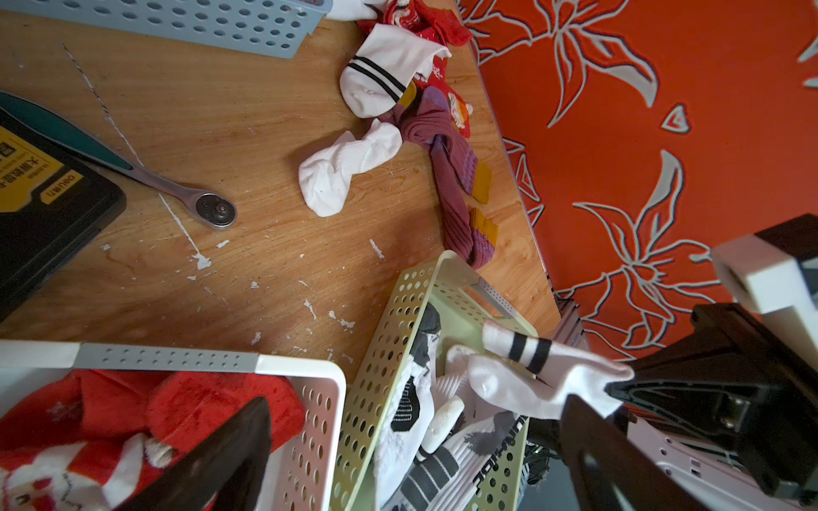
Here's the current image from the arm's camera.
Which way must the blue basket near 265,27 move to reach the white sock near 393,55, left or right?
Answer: right
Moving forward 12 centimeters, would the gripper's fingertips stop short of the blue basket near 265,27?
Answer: yep
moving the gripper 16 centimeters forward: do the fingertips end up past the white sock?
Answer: nope
